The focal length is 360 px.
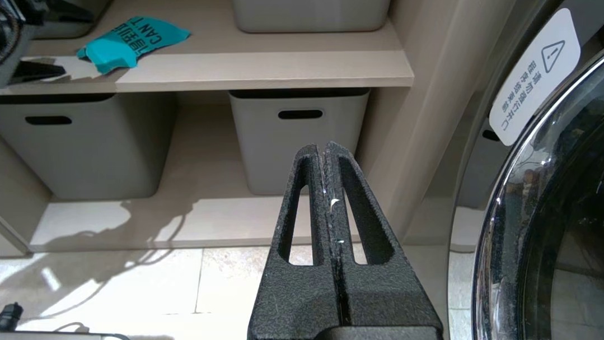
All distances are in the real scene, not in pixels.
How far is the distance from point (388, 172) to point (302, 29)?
27.7 cm

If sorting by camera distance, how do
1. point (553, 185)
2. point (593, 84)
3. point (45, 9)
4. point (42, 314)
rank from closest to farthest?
point (593, 84) → point (553, 185) → point (45, 9) → point (42, 314)

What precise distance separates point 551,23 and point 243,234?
658 millimetres

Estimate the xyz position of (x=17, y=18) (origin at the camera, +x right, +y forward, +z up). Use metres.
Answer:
(-0.281, 0.347, 0.149)

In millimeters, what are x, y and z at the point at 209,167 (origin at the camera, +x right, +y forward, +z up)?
(-226, 886, 7)

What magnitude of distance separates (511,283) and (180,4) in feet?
1.99

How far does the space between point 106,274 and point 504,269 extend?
28.69 inches

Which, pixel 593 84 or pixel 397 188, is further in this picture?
pixel 397 188

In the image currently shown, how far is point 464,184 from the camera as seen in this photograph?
0.37 m

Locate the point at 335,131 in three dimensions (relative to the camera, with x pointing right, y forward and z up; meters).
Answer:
(0.063, 0.690, 0.074)

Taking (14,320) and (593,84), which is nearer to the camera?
(593,84)

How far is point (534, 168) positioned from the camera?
0.28 meters

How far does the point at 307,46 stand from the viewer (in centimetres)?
53.2

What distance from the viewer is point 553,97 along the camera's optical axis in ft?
0.80

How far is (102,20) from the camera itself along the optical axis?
558mm

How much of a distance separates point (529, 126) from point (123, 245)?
0.76m

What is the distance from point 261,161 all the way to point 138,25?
340 millimetres

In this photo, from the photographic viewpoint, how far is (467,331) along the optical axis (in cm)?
35.1

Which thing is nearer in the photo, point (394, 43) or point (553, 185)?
point (553, 185)

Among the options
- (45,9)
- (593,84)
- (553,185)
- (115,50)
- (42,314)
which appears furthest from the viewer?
(42,314)

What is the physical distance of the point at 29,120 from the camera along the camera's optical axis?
2.009ft

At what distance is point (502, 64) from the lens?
31.5 centimetres

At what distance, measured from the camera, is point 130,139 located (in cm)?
68.2
